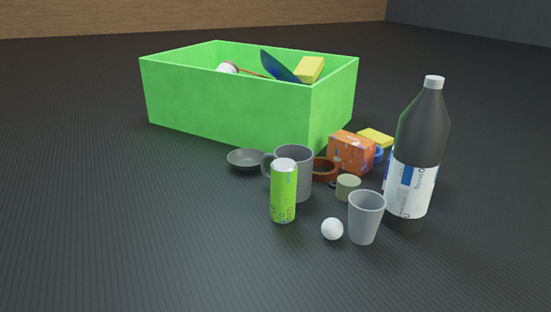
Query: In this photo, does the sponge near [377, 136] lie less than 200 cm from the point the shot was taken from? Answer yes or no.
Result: Yes.
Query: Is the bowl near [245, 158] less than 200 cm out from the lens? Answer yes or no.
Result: Yes.
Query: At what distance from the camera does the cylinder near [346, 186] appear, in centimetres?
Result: Roughly 76.8 cm.
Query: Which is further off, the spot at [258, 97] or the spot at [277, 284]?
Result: The spot at [258, 97].
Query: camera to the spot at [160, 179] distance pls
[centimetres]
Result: Roughly 85.7 cm.
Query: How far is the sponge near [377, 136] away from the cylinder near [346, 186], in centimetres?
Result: Roughly 34.1 cm.
